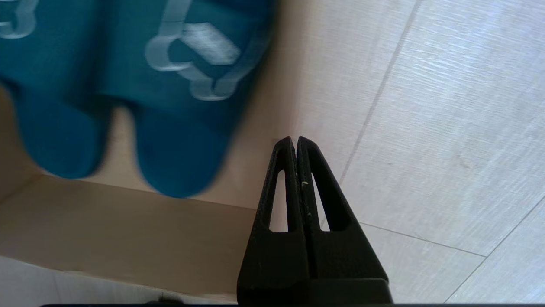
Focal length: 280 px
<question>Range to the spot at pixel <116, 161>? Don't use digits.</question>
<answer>thirty-one centimetres</answer>
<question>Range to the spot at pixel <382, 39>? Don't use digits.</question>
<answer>twenty-two centimetres</answer>
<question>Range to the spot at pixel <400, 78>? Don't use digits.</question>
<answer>twenty-four centimetres</answer>
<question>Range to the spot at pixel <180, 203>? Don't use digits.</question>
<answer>thirty-one centimetres</answer>
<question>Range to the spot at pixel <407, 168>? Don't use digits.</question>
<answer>twenty-eight centimetres</answer>
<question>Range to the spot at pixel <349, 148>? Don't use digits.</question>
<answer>twenty-eight centimetres</answer>
